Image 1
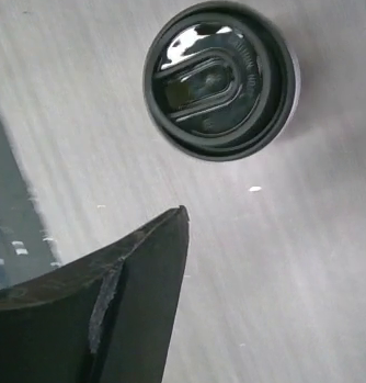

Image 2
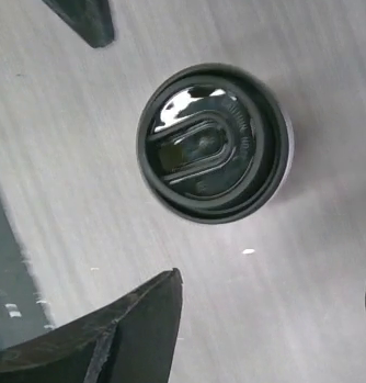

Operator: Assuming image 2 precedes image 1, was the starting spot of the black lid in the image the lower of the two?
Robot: yes
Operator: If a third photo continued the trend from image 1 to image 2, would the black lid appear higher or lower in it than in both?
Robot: lower
